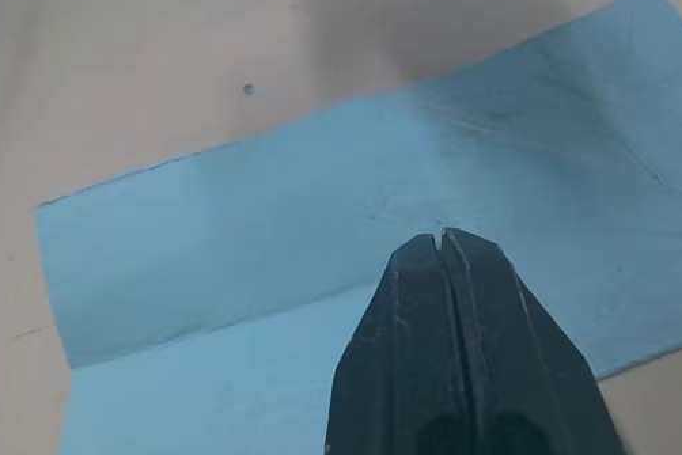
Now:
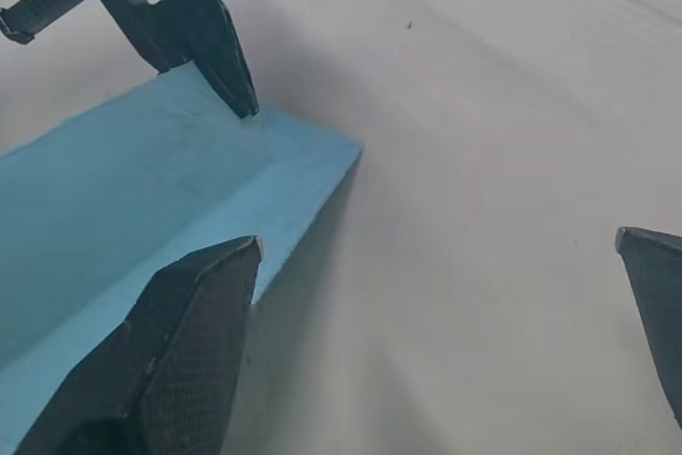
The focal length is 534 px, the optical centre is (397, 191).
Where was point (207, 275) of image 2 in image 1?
on the gripper
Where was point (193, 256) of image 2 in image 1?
on the gripper
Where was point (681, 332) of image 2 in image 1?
on the gripper
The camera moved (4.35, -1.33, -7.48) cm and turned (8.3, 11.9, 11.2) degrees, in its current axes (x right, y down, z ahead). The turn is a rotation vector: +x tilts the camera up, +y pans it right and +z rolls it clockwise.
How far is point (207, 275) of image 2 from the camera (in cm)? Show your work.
In image 1: it moves with the camera, so can't triangulate
Depth by eye ≈ 7.5 cm
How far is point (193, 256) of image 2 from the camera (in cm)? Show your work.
In image 1: it moves with the camera, so can't triangulate
Depth by eye ≈ 8.4 cm
